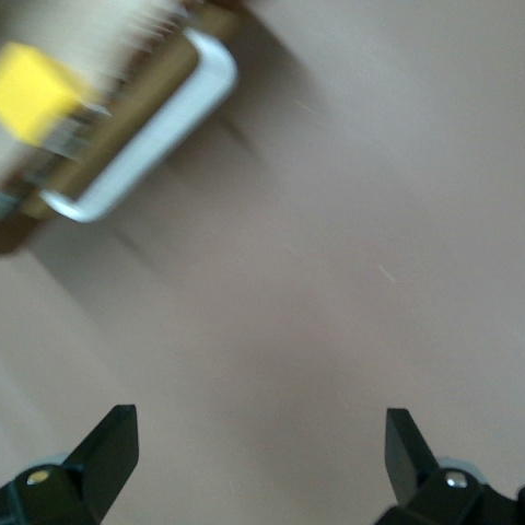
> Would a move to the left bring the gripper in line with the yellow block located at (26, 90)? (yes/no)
Yes.
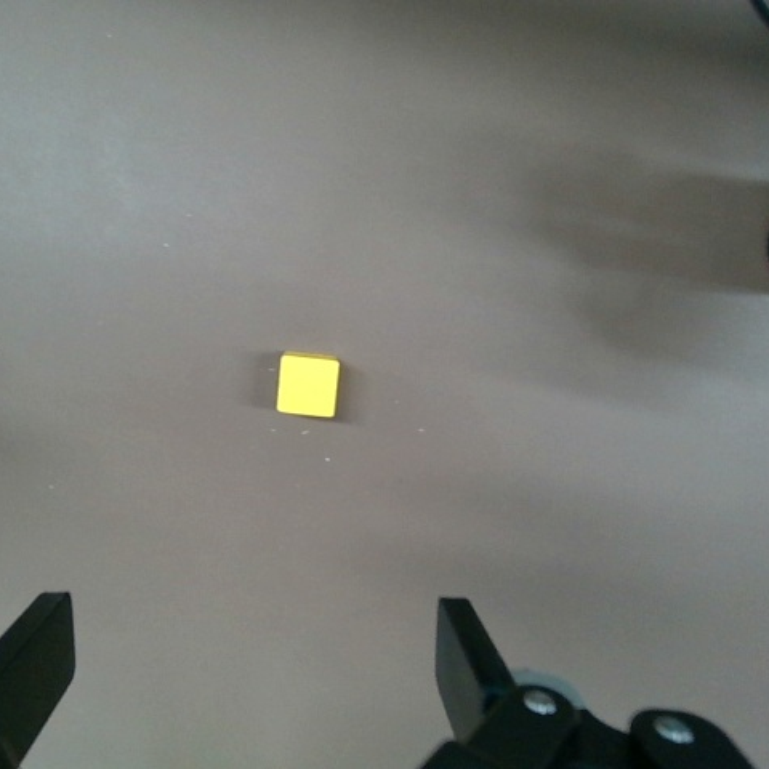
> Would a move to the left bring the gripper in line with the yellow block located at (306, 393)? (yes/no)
No.
